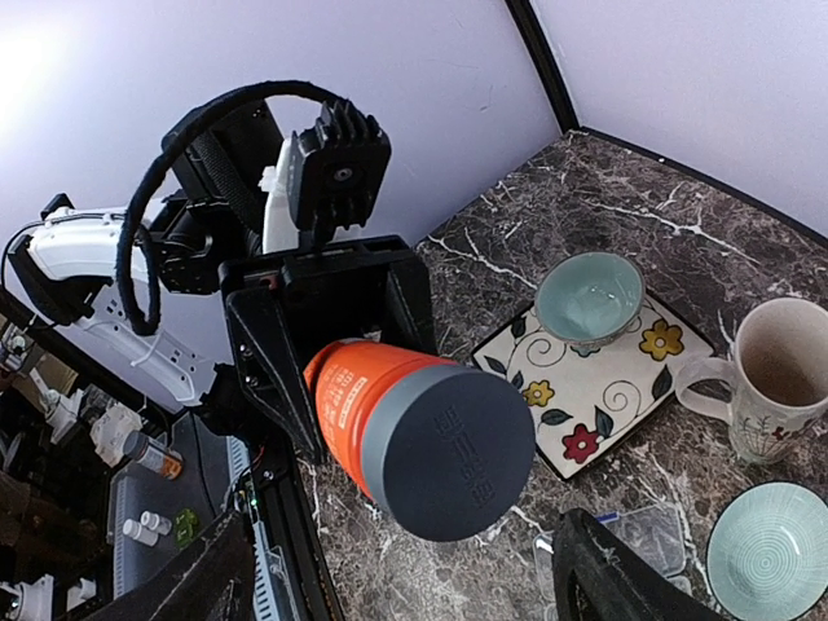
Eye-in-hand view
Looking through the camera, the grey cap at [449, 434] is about 11.2 cm away.
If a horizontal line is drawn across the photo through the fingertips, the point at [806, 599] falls below it.
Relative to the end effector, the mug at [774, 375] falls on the right.
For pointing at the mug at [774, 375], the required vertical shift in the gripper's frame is down.
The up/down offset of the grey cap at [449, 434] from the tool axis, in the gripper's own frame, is 1.0 cm up.
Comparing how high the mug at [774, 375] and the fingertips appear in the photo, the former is higher.
